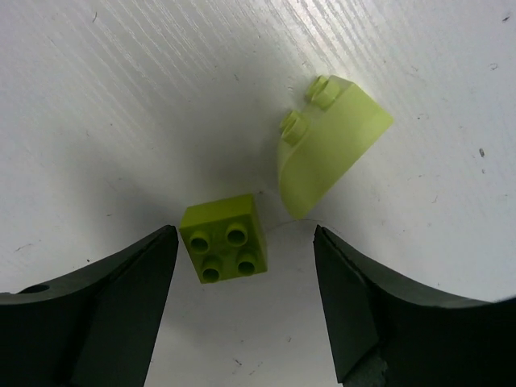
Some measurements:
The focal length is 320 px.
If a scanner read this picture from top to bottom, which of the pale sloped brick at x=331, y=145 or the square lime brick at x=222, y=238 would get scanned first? the pale sloped brick
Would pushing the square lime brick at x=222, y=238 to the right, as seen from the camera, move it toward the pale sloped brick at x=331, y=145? yes
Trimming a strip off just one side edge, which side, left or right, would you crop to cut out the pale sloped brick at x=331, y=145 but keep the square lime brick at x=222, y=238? right
